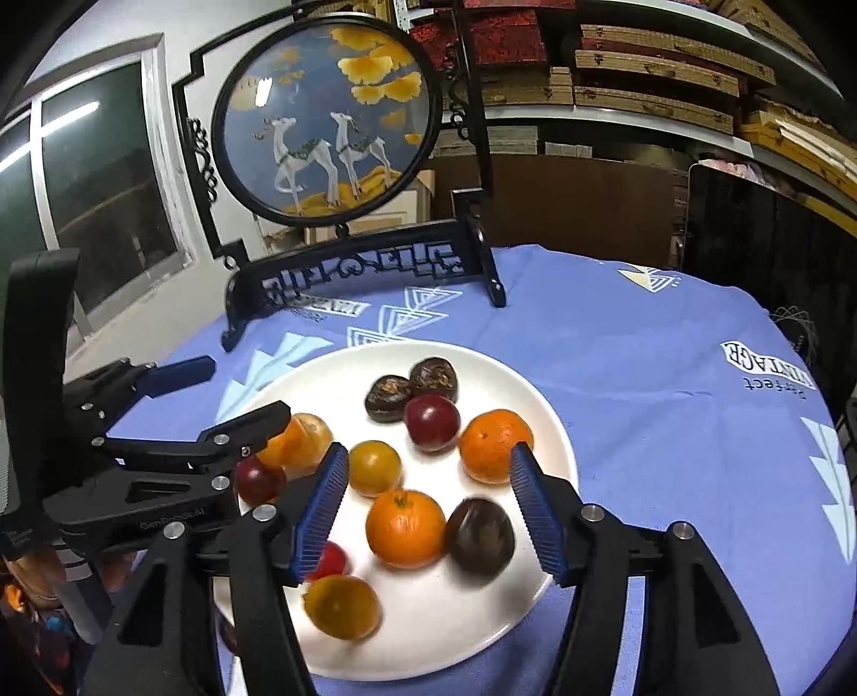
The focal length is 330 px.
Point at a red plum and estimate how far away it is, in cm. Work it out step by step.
Position in the image: (431, 422)
Edge pixels: (424, 395), (443, 450)
Size in the image = sqrt((443 - 424)^2 + (450 - 395)^2) = 58 px
Actual size: about 3.9 cm
Depth = focal length * actual size / size in the image = 330 * 3.9 / 58 = 22.2 cm
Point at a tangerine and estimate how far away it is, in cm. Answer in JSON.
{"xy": [406, 528], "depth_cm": 14.6}
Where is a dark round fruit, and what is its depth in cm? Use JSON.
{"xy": [480, 536], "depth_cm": 14.2}
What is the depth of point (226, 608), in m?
0.115
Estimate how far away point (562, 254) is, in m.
0.491
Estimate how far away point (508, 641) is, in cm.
12.3
